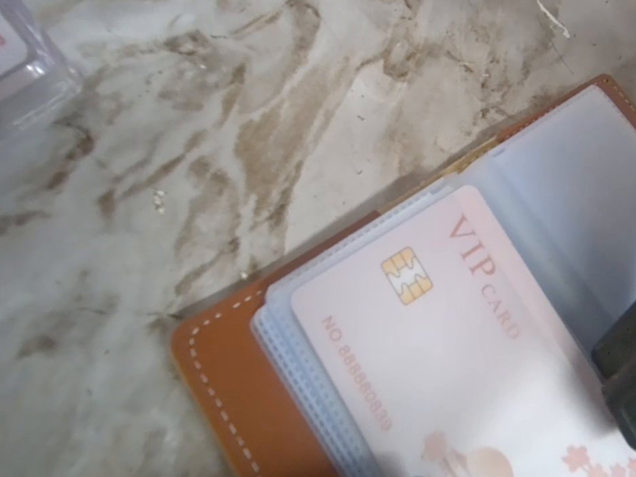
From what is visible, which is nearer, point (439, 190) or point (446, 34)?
point (439, 190)

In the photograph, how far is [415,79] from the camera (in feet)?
0.465

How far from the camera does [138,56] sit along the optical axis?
137 mm

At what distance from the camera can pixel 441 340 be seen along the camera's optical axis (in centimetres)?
10.3

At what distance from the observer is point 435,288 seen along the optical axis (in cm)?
10.6

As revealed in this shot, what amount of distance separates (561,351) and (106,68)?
13.6 centimetres

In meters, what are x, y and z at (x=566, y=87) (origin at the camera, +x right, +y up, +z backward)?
(0.086, 0.049, -0.145)

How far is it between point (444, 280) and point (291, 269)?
0.038 metres

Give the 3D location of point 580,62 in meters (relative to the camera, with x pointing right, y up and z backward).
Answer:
(0.094, 0.059, -0.149)

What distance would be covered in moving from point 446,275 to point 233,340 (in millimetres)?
51

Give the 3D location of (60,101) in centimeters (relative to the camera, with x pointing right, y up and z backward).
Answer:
(-6.3, 3.2, -13.1)

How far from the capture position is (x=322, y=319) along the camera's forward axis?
10.6cm

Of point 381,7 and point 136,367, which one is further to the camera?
point 381,7

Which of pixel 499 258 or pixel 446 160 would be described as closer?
pixel 499 258

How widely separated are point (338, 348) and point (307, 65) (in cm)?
8.1

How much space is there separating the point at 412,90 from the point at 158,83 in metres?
0.072

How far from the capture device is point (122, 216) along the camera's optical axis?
122 mm

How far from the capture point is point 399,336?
103 millimetres

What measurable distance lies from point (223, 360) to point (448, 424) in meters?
0.052

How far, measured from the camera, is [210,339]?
0.356ft

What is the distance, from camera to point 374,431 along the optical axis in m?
0.098
